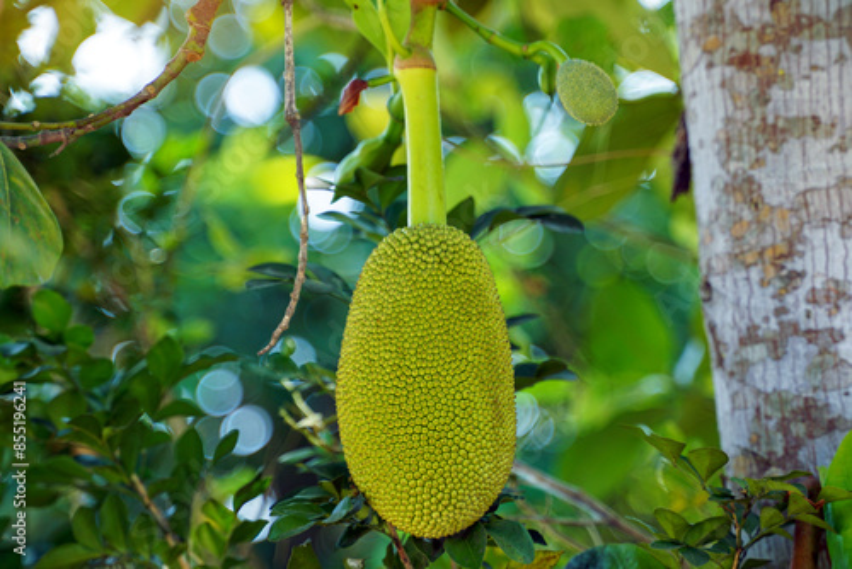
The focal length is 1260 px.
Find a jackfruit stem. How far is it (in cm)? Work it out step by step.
Position in the image: (423, 137)
Endpoints: (409, 36), (430, 222)
Size in the image = √((430 - 409)² + (222 - 36)²) = 187 px
Actual size ≈ 18.0 cm
Distance = focal length · actual size / size in the image = 1260 · 18.0 / 187 = 121.3 cm
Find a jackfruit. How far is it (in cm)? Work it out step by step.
Position in the image: (428, 382)
Endpoints: (421, 225), (431, 535)
Size in the image = √((431 - 421)² + (535 - 225)²) = 310 px
Actual size ≈ 28.0 cm
Distance = focal length · actual size / size in the image = 1260 · 28.0 / 310 = 113.8 cm
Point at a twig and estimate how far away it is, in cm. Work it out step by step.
Position in the image: (578, 500)
Endpoints: (515, 465), (650, 540)
Size in the image = √((650 - 515)² + (540 - 465)²) = 154 px
Actual size ≈ 19.3 cm
Distance = focal length · actual size / size in the image = 1260 · 19.3 / 154 = 157.9 cm
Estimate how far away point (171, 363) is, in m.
1.478
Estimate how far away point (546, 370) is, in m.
1.302
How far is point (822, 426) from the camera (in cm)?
127.4
